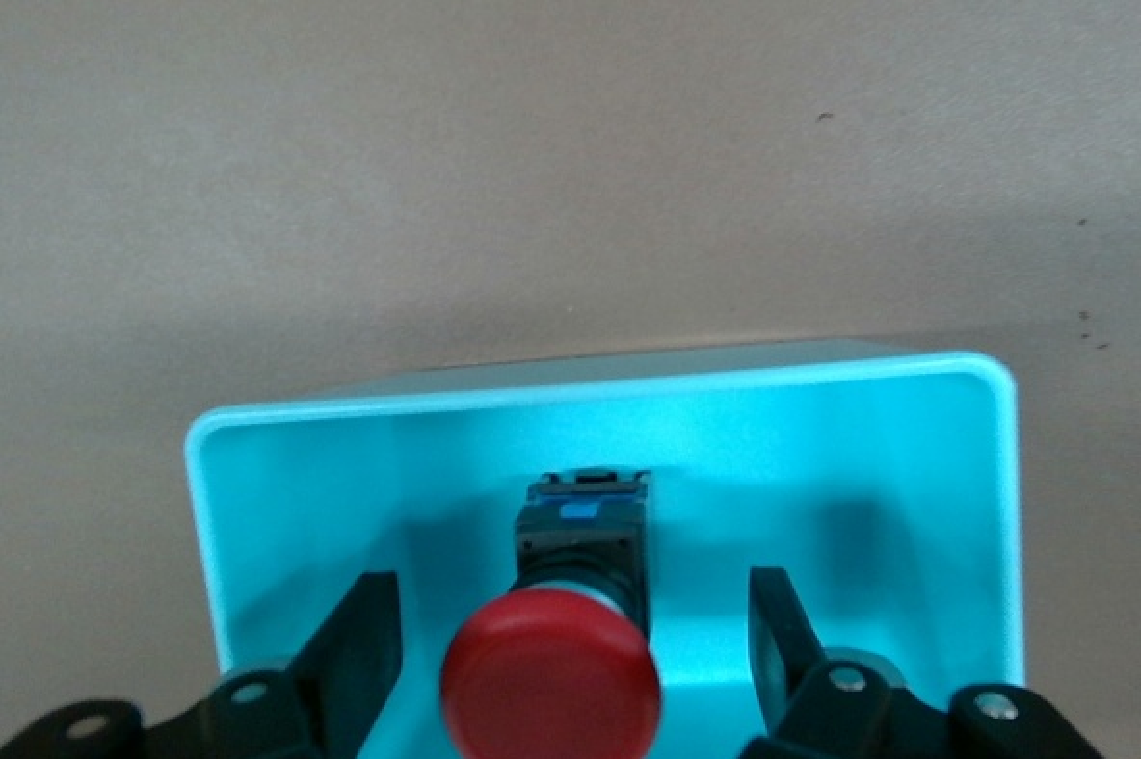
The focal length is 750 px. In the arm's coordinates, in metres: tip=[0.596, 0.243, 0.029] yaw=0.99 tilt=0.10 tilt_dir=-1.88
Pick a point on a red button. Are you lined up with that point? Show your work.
Red button: pixel (550, 688)
Spot straight below the gripper: (575, 598)
Gap right in the picture ≈ 0.003 m
Gap up in the picture ≈ 0.007 m (measured parallel to the ground, though from here the point appears below the landing spot)
Picture right, in the arm's axes = (cos(yaw), sin(yaw)) = (cos(0.99), sin(0.99)) = (0.549, 0.836)
Picture up, in the arm's axes = (-sin(yaw), cos(yaw)) = (-0.836, 0.549)
Move = gap right * picture right + gap up * picture up = 0.003 * (0.549, 0.836) + 0.007 * (-0.836, 0.549) = (-0.004, 0.006) m
New position = tip + move = (0.596, 0.243) + (-0.004, 0.006) = (0.592, 0.249) m
Distance to move = sqrt((-0.004)^2 + 0.006^2) = 0.007 m
Lined up (within 0.02 m)? 0.007 < 0.02, so yes
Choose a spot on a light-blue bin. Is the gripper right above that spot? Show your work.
Light-blue bin: pixel (906, 484)
Spot straight below the gripper: (575, 598)
Gap right in the picture ≈ 0.074 m
Gap up in the picture ≈ 0.021 m
Picture right, in the arm's axes = (cos(yaw), sin(yaw)) = (cos(0.99), sin(0.99)) = (0.549, 0.836)
Picture up, in the arm's axes = (-sin(yaw), cos(yaw)) = (-0.836, 0.549)
Move = gap right * picture right + gap up * picture up = 0.074 * (0.549, 0.836) + 0.021 * (-0.836, 0.549) = (0.023, 0.073) m
New position = tip + move = (0.596, 0.243) + (0.023, 0.073) = (0.619, 0.316) m
Distance to move = sqrt(0.023^2 + 0.073^2) = 0.077 m
Lined up (within 0.02 m)? 0.077 >= 0.02, so no
